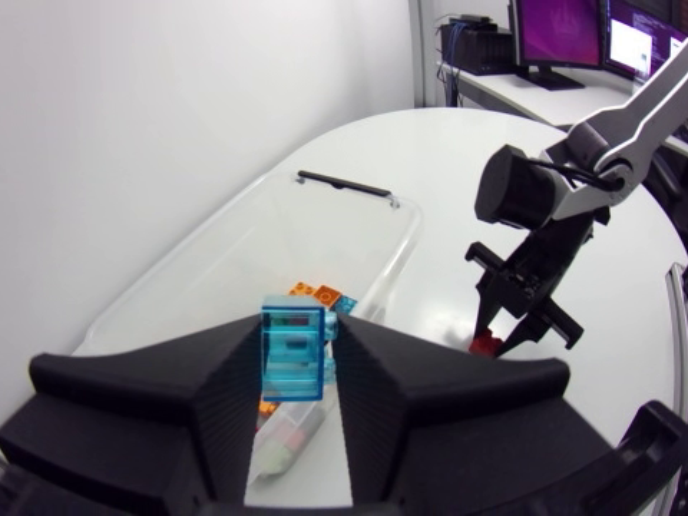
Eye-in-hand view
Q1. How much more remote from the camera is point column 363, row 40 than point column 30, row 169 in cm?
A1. roughly 62 cm

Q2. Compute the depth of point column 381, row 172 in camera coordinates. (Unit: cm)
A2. roughly 65 cm

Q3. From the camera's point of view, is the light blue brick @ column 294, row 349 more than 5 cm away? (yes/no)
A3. yes

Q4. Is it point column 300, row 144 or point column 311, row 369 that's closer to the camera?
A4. point column 311, row 369

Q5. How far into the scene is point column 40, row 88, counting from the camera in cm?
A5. roughly 24 cm

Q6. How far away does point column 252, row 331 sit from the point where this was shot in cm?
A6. roughly 8 cm

